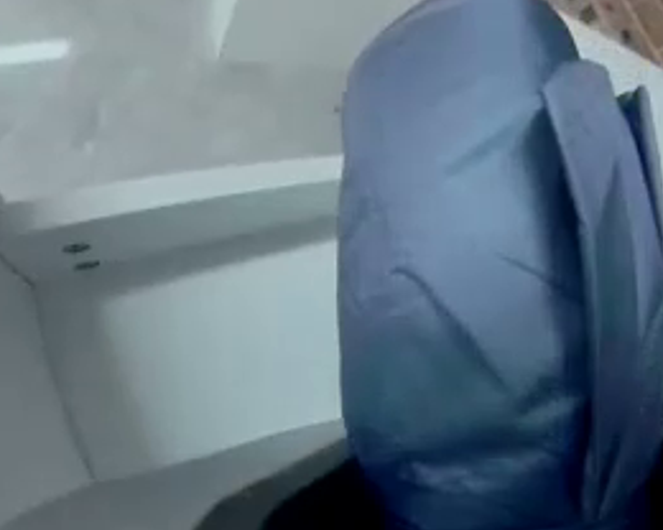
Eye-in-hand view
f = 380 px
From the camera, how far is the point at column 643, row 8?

18.8 inches

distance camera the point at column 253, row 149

39.5 inches

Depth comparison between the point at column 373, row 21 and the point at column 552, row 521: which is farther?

The point at column 373, row 21

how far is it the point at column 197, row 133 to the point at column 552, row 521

42.2 inches

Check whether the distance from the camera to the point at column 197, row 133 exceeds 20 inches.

Yes

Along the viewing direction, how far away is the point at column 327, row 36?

37.8 inches

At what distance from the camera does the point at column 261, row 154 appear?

39.6 inches

